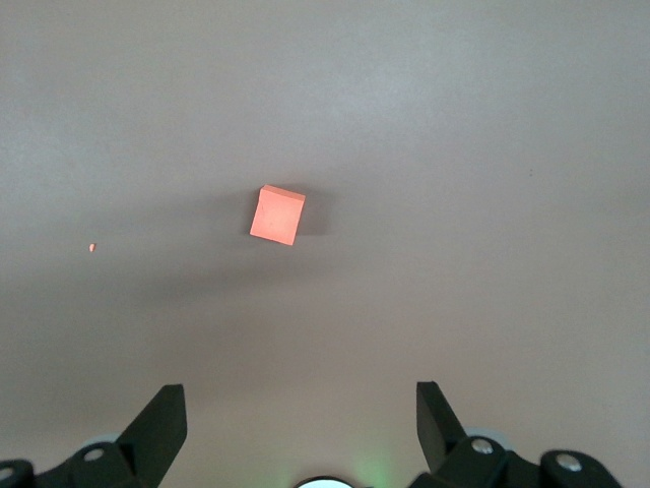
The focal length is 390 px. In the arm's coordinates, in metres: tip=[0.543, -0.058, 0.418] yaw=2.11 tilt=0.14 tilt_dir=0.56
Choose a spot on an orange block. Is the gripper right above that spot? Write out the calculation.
Orange block: at (278, 210)
Where the gripper would land: (315, 211)
Error right in the image ≈ -0.048 m
Error up in the image ≈ 0.012 m
Image right, in the arm's axes = (cos(yaw), sin(yaw)) = (cos(2.11), sin(2.11)) = (-0.513, 0.858)
Image up, in the arm's axes = (-sin(yaw), cos(yaw)) = (-0.858, -0.513)
Move = error right × image right + error up × image up = -0.048 × (-0.513, 0.858) + 0.012 × (-0.858, -0.513) = (0.014, -0.047) m
Goal = tip + move = (0.543, -0.058) + (0.014, -0.047) = (0.557, -0.105) m
Distance to move = √(0.014² + (-0.047)²) = 0.049 m
Lined up (within 0.02 m)? 0.049 ≥ 0.02, so no
